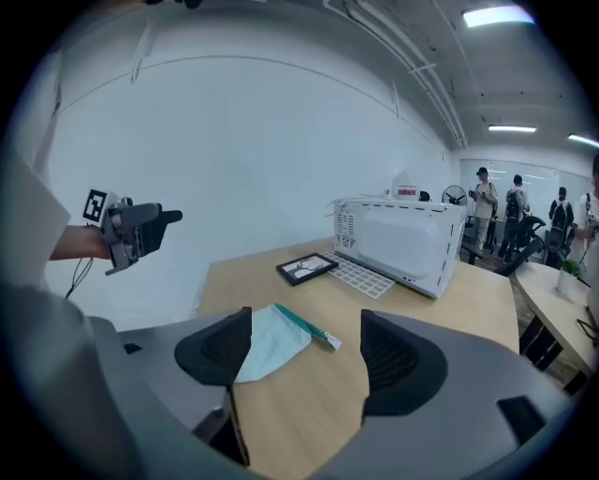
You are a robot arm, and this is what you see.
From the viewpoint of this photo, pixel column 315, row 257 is 62.8 centimetres away.
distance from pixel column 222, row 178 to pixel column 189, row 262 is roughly 54.4 centimetres
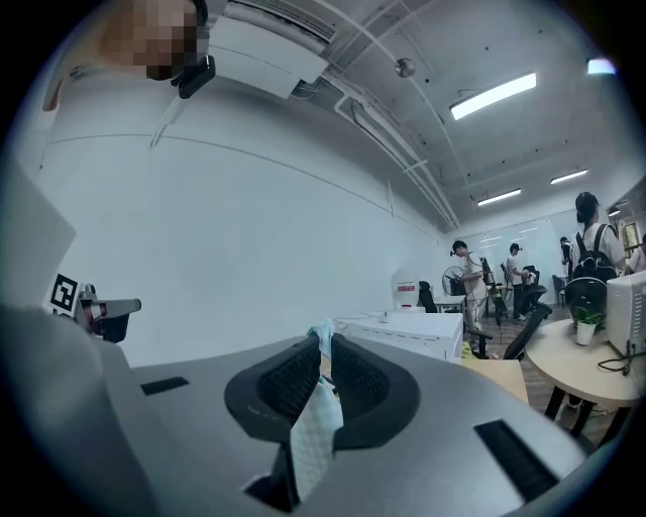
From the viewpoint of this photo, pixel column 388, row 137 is 148.6 centimetres away.
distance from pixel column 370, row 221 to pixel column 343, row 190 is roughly 47.9 centimetres
